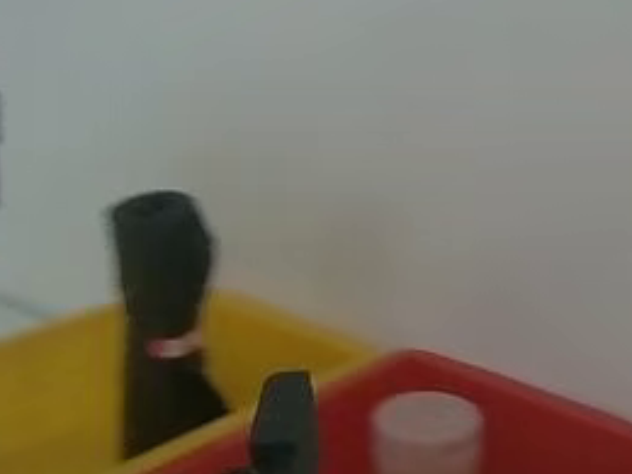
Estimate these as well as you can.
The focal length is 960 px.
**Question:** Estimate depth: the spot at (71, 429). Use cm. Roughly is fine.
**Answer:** 61 centimetres, roughly.

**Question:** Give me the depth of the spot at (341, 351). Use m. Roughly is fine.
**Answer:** The camera is 0.56 metres from the spot at (341, 351).

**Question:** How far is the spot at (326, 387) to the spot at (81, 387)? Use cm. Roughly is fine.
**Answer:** Roughly 17 centimetres.

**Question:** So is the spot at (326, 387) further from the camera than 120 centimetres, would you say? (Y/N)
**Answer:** N

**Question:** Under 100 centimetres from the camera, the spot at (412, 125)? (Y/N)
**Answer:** Y

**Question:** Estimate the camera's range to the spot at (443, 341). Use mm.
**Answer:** It's roughly 556 millimetres from the lens.

